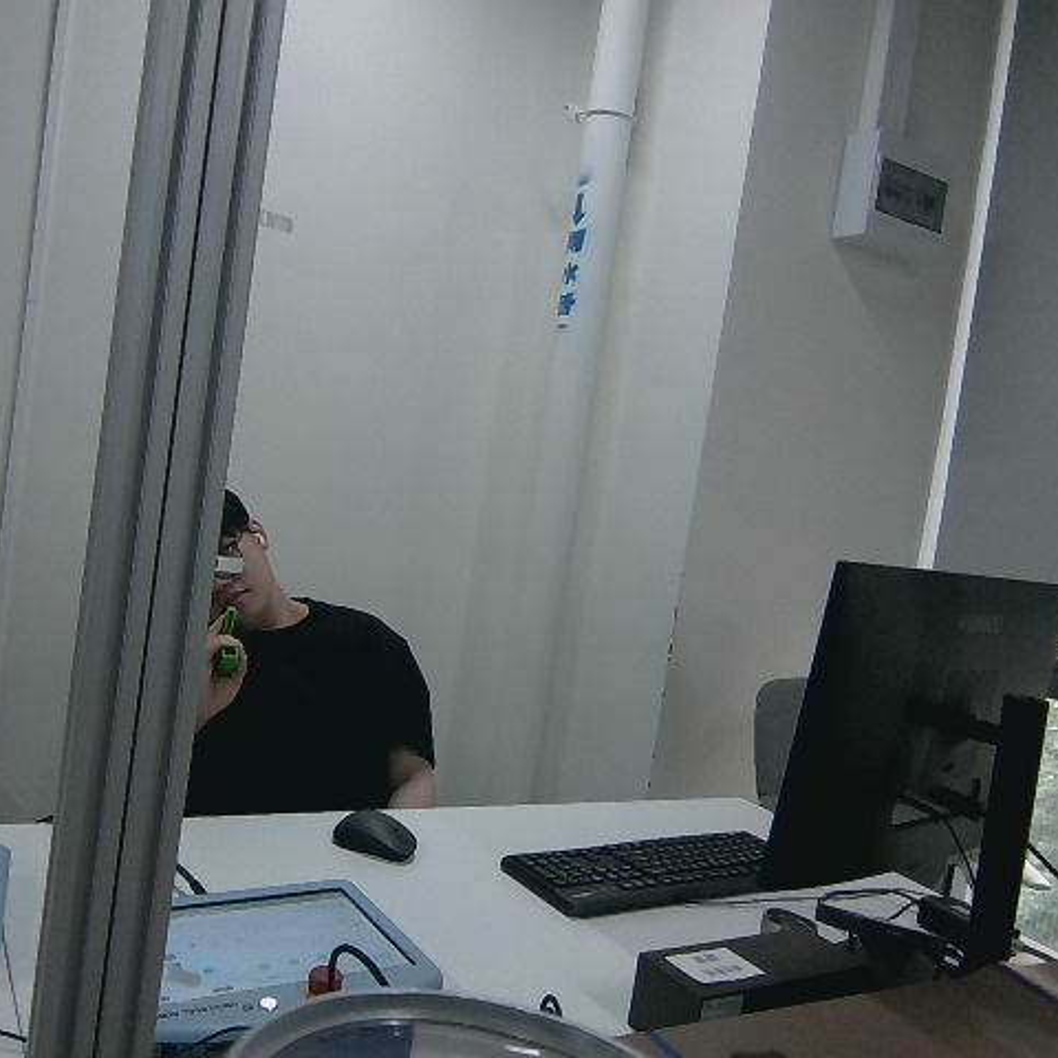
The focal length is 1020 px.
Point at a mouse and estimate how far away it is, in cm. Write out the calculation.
Pixel: (371, 832)
Edge pixels: (338, 822), (414, 844)
Size in the image = √((414 − 338)² + (844 − 822)²) = 79 px
True size ≈ 9.8 cm
Distance from the camera = focal length × true size ÷ size in the image = 1020 × 9.8 ÷ 79 = 126.5 cm
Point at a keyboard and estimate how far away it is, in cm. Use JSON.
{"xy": [602, 880], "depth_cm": 123.0}
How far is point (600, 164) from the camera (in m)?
2.53
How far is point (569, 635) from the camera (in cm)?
262.1
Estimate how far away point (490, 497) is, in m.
2.87
